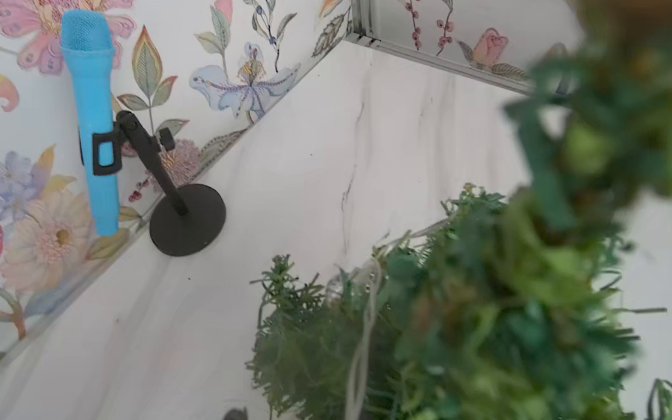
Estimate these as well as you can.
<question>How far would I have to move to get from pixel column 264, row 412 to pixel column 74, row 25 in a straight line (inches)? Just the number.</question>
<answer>15.8</answer>
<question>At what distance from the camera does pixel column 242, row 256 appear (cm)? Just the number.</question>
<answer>55.2</answer>
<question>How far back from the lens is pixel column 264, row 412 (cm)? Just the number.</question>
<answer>44.3</answer>
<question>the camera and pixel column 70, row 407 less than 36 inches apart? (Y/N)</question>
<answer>Y</answer>
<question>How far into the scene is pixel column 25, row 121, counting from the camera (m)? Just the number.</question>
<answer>0.435</answer>
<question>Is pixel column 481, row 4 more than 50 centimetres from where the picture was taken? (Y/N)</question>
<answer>Y</answer>
